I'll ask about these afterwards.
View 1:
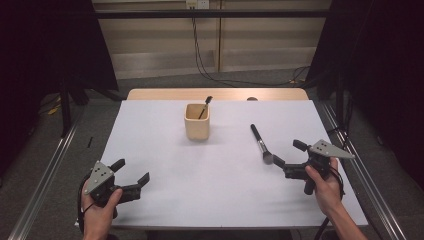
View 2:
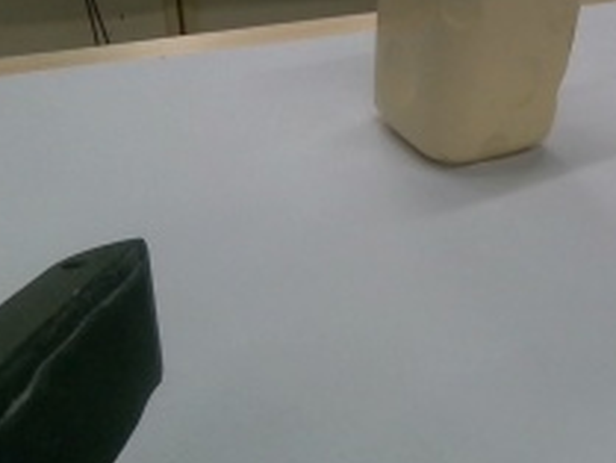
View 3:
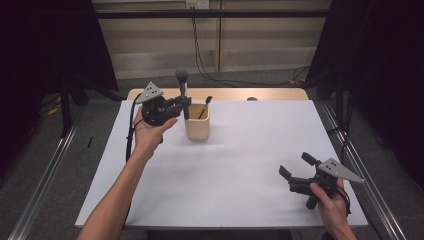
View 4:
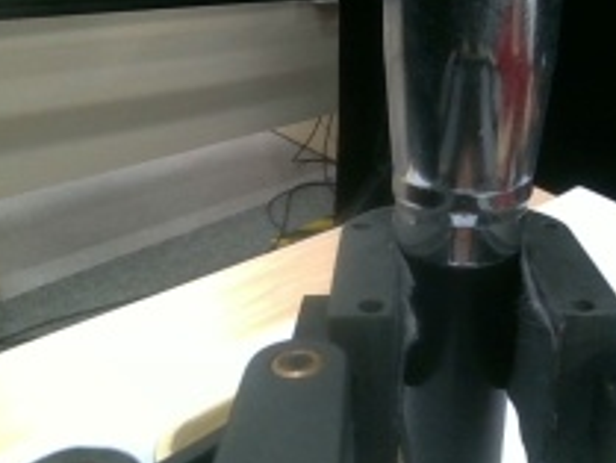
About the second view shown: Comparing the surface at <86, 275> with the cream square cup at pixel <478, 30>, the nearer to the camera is the surface at <86, 275>.
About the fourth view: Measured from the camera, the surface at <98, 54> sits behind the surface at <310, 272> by 894 millimeters.
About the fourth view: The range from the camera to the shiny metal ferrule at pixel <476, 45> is 72 millimeters.
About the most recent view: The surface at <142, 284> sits 1626 millimeters from the camera.
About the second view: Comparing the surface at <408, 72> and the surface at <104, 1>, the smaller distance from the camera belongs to the surface at <408, 72>.
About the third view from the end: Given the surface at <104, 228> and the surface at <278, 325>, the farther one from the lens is the surface at <104, 228>.
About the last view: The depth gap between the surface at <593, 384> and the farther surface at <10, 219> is 1461 millimeters.
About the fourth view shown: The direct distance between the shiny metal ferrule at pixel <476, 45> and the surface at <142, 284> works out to 1616 millimeters.
